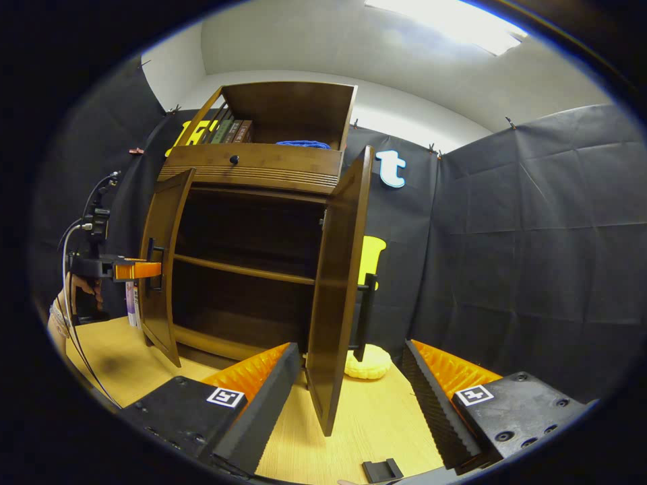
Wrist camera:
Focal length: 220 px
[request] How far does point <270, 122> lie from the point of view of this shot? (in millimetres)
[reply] 906 mm
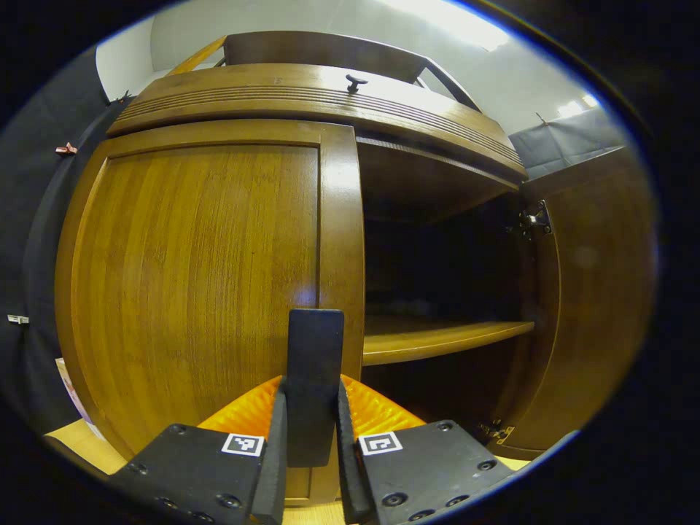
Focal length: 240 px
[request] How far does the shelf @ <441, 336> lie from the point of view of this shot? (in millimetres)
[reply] 261 mm
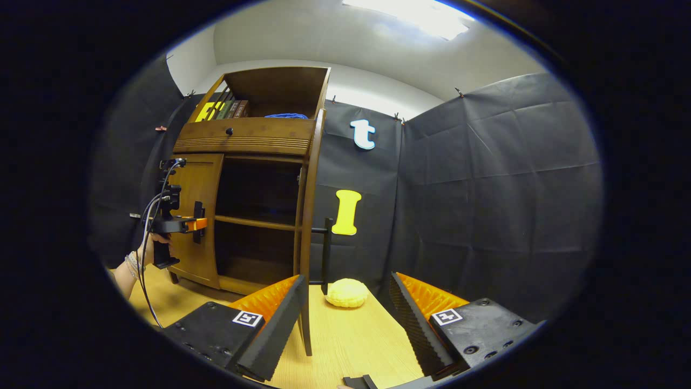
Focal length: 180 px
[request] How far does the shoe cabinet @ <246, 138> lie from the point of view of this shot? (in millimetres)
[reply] 461 mm
